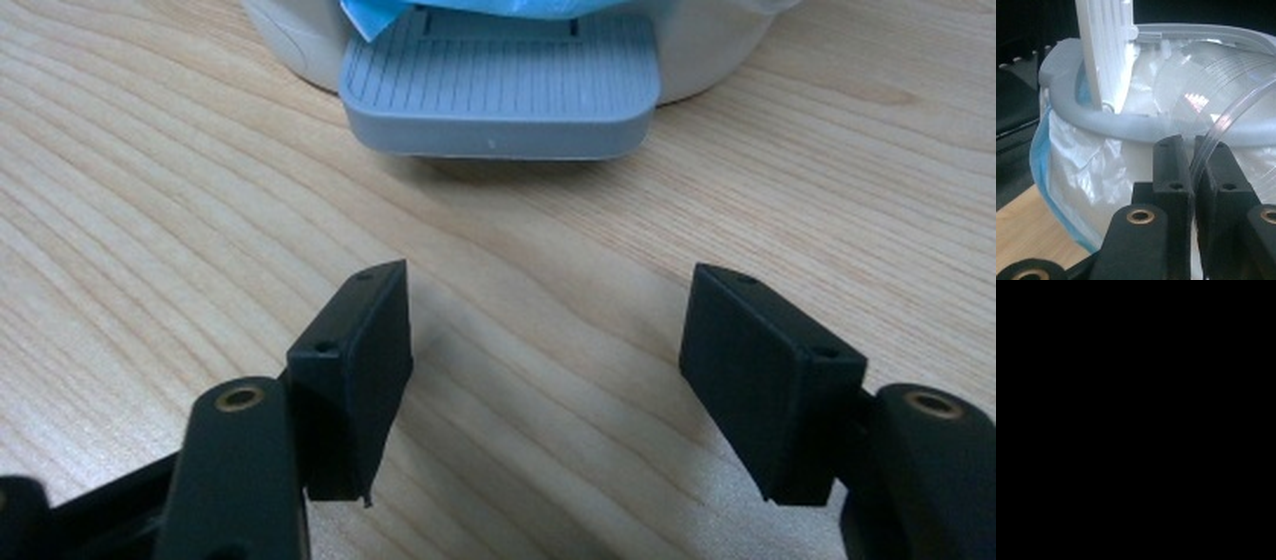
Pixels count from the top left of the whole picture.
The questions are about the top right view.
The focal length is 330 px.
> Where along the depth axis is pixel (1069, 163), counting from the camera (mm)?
201 mm
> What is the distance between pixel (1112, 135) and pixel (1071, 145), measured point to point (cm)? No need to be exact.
3 cm
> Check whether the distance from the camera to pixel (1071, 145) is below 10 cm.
No
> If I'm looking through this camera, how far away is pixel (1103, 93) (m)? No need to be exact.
0.20 m
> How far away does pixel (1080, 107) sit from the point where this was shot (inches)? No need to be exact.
8 in
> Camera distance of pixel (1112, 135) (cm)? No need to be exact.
19 cm
